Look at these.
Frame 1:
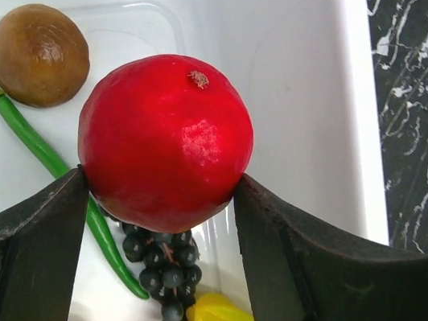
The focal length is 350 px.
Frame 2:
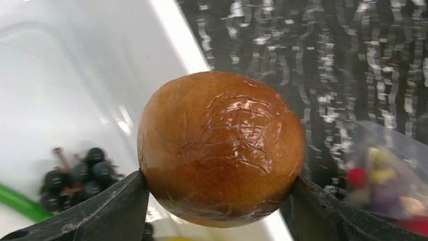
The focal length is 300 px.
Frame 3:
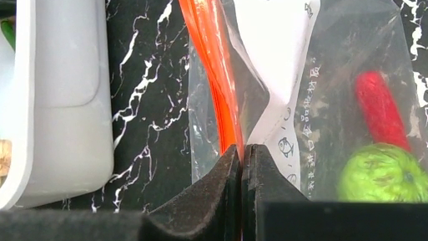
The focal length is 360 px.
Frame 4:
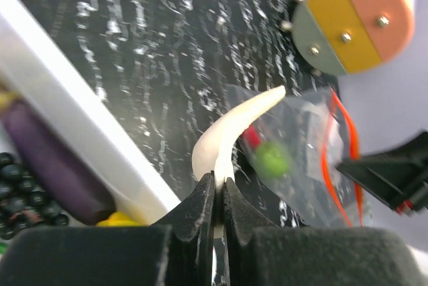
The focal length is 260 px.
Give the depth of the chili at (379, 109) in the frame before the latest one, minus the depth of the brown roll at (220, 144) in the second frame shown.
23.4 centimeters
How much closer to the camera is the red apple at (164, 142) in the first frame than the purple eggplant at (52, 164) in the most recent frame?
16.2 centimeters
